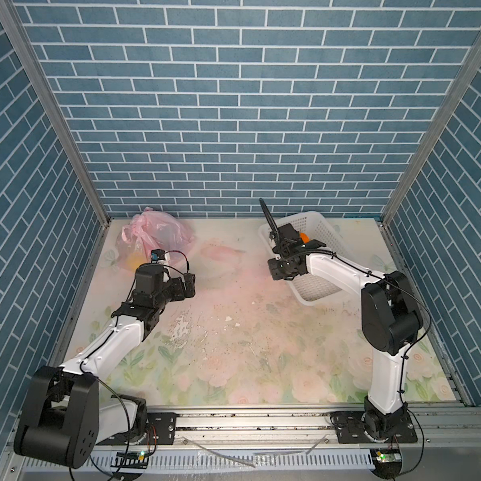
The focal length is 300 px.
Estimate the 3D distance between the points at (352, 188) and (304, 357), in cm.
68.2
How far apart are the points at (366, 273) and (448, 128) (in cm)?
68.7
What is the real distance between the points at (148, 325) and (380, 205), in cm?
105.8
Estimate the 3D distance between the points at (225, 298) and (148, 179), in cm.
54.2
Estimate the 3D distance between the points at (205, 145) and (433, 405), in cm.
103.7
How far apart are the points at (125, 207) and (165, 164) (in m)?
0.288
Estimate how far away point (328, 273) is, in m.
0.654
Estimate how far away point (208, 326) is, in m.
0.939
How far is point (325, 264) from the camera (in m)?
0.655
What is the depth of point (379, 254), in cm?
113.5
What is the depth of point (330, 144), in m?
1.013
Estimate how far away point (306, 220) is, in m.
1.135
